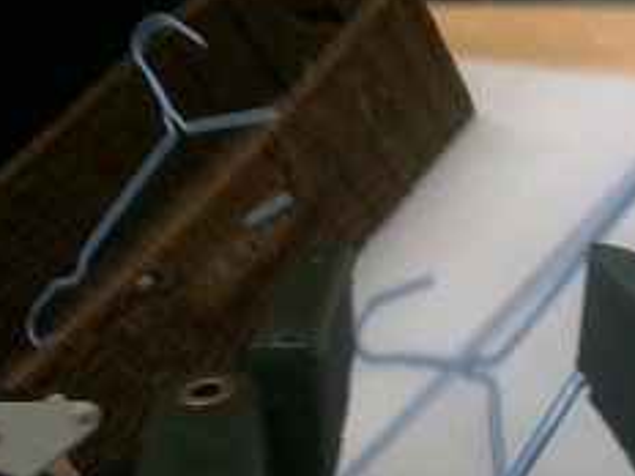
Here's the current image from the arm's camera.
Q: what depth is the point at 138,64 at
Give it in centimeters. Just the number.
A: 53.6
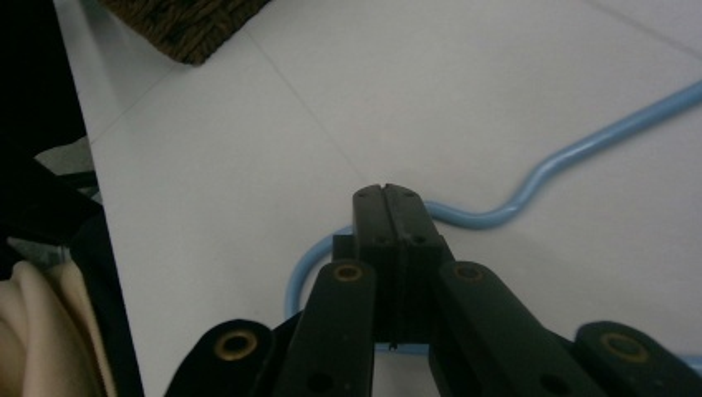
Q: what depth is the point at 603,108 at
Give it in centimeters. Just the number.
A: 10.2
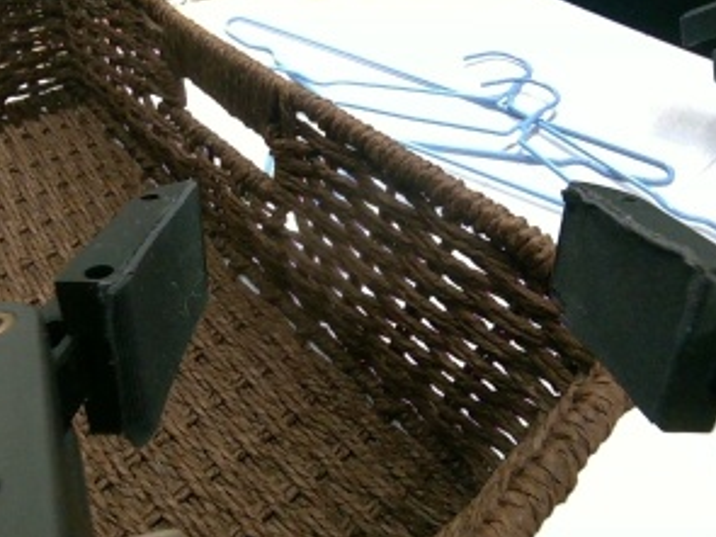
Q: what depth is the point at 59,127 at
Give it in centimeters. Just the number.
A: 33.1
